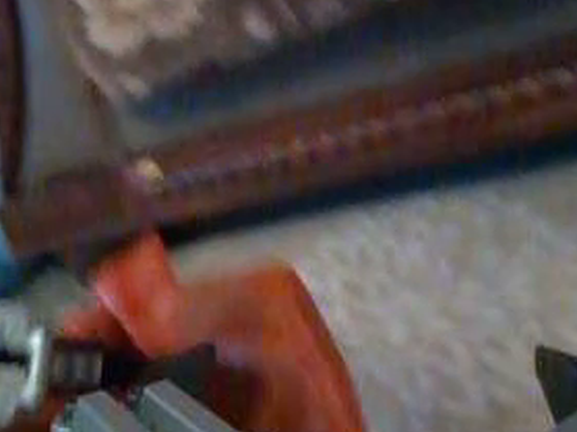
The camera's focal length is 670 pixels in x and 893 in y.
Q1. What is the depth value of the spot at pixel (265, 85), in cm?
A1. Close to 89.8cm.

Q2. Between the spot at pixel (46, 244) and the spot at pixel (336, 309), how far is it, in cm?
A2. Close to 52.5cm.

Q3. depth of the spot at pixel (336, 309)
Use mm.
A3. I'd estimate 867mm.

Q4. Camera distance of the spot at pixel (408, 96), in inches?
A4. Close to 32.9in.

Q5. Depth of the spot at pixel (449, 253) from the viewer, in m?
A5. Its depth is about 0.853m.

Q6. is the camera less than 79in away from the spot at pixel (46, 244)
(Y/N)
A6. Y

